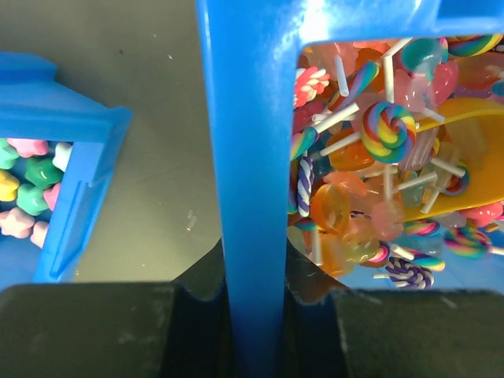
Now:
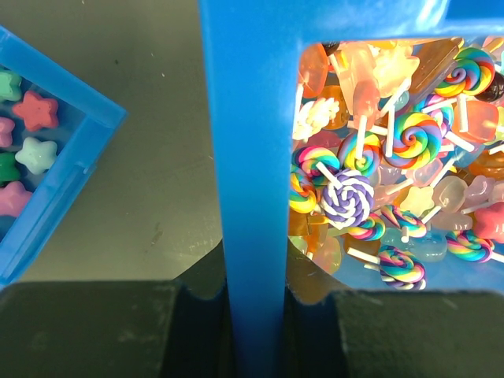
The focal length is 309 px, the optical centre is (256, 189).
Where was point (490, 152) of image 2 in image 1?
out of view
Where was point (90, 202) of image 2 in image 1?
[126, 194]
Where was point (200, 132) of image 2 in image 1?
hidden
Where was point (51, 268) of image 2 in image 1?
[107, 249]
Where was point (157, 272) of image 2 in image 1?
[196, 253]
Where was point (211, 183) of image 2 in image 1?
hidden
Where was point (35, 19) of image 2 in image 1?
[40, 23]
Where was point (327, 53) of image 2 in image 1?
hidden
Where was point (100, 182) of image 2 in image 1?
[130, 175]
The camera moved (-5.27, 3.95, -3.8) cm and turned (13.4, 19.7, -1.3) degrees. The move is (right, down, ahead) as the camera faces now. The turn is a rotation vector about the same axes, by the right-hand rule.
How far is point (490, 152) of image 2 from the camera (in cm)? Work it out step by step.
Match in image 1: out of view, so can't triangulate
Depth by eye ≈ 16.6 cm
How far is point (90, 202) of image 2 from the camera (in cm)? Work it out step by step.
Match in image 1: (126, 194)
Lens distortion: small
With the camera's turn undone = (126, 194) rotated by (-13.4, -19.7, 1.3) degrees = (-37, 274)
Shift in x = -37 - 90 = -127 px
Pixels from centre = -37 - 256 = -293 px
Depth = (focal length × move right - pixels from centre × move ahead) / shift = (309 × (-5.27) - (-293) × (-3.8)) / (-127) = (-1628.43 - 1113.4) / (-127) = -2741.83 / (-127) = 21.6 cm
